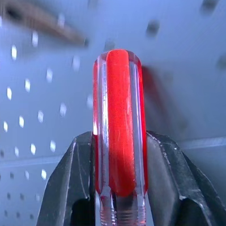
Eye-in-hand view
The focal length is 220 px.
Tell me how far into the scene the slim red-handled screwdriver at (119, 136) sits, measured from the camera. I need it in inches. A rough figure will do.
Maybe 4 in.
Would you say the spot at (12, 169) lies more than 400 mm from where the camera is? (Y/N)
N
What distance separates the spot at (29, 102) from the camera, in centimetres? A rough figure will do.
Roughly 16 cm from the viewpoint.
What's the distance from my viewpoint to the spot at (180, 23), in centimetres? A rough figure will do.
It's 10 cm away.
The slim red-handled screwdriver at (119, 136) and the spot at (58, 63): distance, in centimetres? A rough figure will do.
I get 7 cm.
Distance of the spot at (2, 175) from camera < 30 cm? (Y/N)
Y
